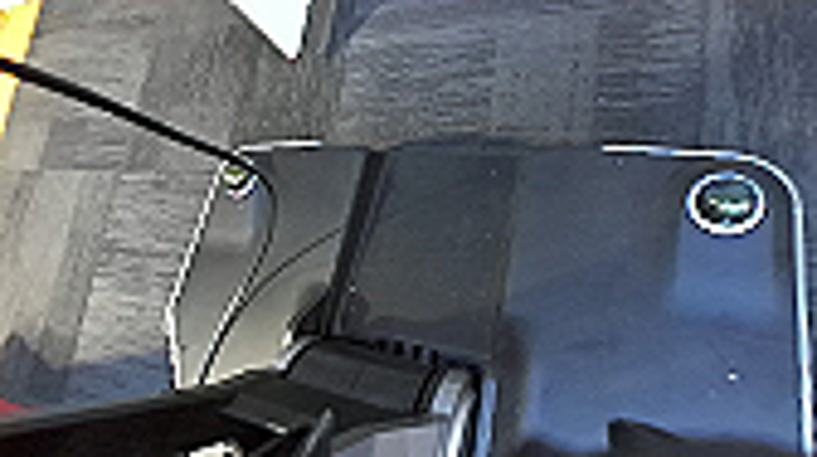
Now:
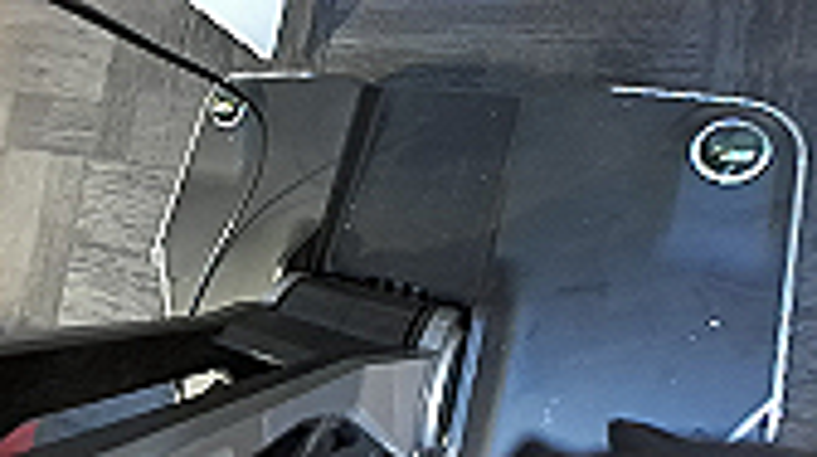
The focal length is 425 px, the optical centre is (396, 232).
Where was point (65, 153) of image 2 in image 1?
[97, 168]
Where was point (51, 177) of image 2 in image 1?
[82, 192]
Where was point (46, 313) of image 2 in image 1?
[70, 323]
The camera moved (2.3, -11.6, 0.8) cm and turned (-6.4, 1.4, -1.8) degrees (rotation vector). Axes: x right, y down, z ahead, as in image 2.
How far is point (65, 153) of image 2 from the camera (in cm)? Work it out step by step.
In image 1: (97, 168)
Lens distortion: small
Without the rotation = (97, 168) rotated by (6.4, -1.4, 1.8) degrees = (76, 107)
Shift in y = 107 - 153 = -46 px
Pixels from centre = 107 - 232 = -125 px
Depth = (focal length * move down - pixels from centre * move ahead) / shift = (425 * (-11.6) - (-125) * 0.8) / (-46) = (-4930 - (-100)) / (-46) = -4830 / (-46) = 105.0 cm
